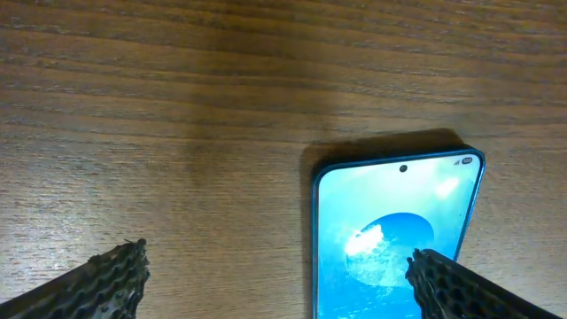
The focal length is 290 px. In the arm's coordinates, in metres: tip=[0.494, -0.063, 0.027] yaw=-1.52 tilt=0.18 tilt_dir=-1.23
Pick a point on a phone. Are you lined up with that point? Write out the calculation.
Phone: pixel (394, 203)
Where the gripper would land: (269, 207)
Offset right in the image ≈ 0.054 m
Offset up in the image ≈ 0.002 m
Image right, in the arm's axes = (cos(yaw), sin(yaw)) = (cos(-1.52), sin(-1.52)) = (0.051, -0.999)
Image up, in the arm's axes = (-sin(yaw), cos(yaw)) = (0.999, 0.051)
Move = offset right × image right + offset up × image up = 0.054 × (0.051, -0.999) + 0.002 × (0.999, 0.051) = (0.005, -0.054) m
Goal = tip + move = (0.494, -0.063) + (0.005, -0.054) = (0.499, -0.117) m
Length of the move = √(0.005² + (-0.054)²) = 0.054 m
Lined up (within 0.02 m)? 0.054 ≥ 0.02, so no
